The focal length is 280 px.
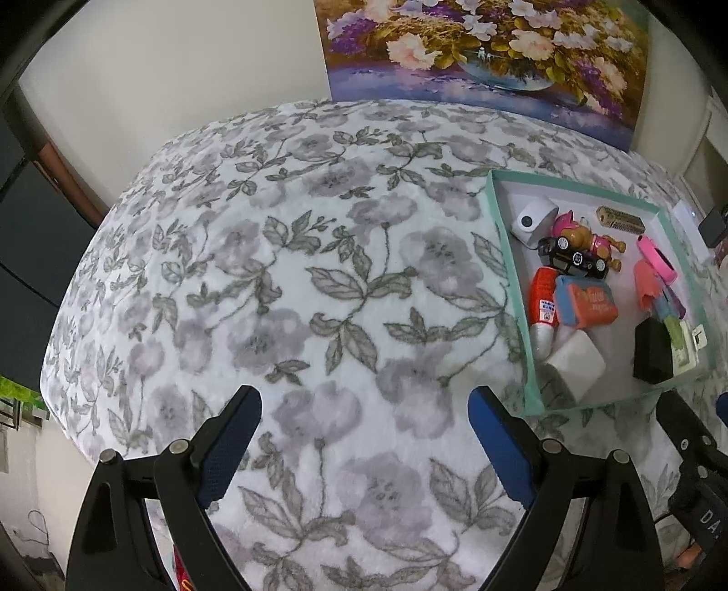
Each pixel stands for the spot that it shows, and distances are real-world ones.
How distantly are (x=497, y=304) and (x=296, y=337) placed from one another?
0.541 ft

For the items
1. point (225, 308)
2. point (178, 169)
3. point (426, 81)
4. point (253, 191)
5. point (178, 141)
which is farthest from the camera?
point (178, 141)

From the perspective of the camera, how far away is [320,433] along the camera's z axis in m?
0.185

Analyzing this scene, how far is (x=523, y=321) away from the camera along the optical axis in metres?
0.173

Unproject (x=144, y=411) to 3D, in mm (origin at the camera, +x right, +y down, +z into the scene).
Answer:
(-223, 100, 207)

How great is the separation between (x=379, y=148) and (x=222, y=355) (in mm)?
299

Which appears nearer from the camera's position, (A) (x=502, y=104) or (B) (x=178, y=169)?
(A) (x=502, y=104)

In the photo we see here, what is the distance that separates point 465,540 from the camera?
136 mm

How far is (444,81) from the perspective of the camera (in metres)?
0.329

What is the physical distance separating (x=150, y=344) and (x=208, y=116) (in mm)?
567

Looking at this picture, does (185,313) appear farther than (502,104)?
No

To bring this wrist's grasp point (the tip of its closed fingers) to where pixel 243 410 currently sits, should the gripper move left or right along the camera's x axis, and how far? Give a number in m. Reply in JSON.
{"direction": "left", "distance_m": 0.044}

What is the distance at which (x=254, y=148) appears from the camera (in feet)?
1.196

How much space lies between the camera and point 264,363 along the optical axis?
0.701 ft

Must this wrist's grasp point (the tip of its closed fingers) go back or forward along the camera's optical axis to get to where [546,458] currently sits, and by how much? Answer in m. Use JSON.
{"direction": "back", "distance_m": 0.069}

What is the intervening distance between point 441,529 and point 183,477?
0.560 ft

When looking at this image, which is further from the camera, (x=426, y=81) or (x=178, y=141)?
(x=178, y=141)

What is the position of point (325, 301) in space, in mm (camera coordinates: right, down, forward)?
(-31, -10, 230)

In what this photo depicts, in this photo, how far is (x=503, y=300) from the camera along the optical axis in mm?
208

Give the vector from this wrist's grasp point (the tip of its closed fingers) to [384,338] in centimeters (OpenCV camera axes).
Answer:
(1.6, -1.5, 7.9)

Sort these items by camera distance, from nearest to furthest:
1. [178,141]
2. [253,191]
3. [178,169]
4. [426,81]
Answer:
[253,191] < [426,81] < [178,169] < [178,141]

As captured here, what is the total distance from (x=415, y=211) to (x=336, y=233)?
8.1 cm

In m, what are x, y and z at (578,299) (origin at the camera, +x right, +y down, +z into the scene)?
(0.154, -0.009, 0.156)

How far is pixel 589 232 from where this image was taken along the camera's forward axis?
180 millimetres

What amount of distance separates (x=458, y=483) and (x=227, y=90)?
0.747m

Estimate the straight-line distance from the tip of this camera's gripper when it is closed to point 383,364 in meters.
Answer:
0.072

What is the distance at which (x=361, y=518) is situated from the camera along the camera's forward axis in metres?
0.155
